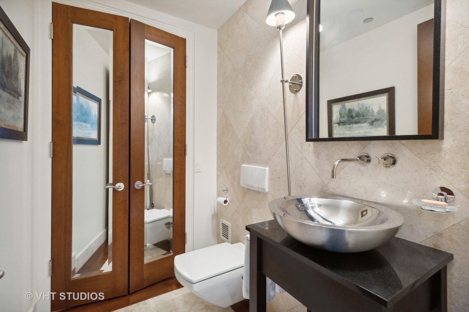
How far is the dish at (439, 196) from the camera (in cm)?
74.9
